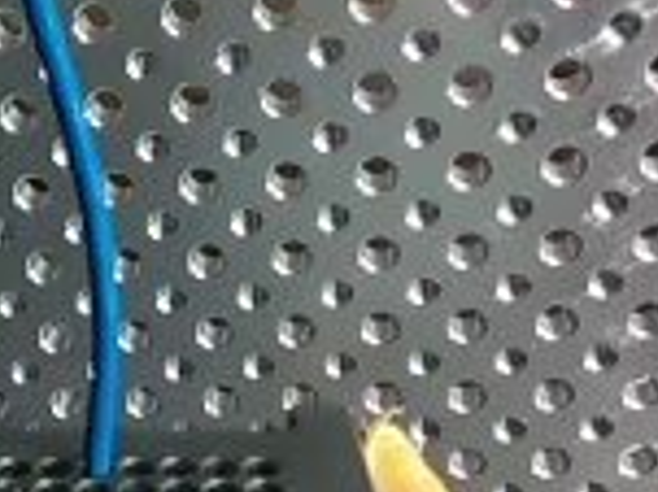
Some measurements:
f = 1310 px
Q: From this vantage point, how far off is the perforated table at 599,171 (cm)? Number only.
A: 30.3
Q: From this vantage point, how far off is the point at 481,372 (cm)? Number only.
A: 32.7
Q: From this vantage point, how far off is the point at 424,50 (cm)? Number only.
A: 29.3
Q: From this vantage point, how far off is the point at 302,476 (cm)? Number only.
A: 10.9
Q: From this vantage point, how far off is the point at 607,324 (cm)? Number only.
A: 32.1
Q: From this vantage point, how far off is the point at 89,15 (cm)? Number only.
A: 28.9
